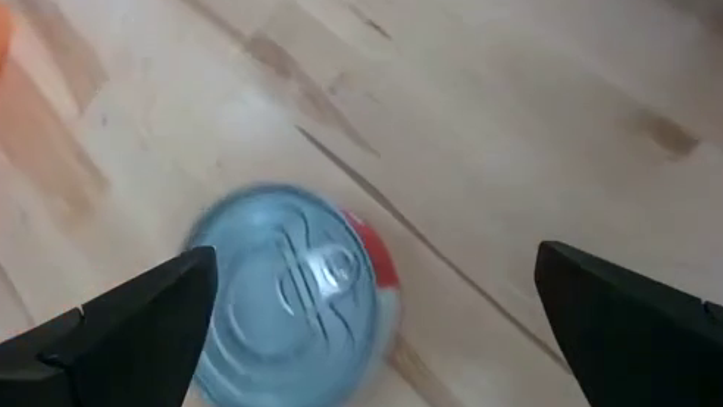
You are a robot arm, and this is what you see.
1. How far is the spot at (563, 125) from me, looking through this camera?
The spot at (563, 125) sits about 0.176 meters away.
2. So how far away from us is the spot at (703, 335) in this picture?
Around 0.067 meters.
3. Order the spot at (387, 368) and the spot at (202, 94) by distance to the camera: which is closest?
The spot at (387, 368) is closer to the camera.
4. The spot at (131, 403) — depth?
I'd estimate 0.072 meters.
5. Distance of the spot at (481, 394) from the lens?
The depth is 0.174 meters.
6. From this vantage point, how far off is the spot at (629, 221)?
The camera is 0.165 meters from the spot at (629, 221).
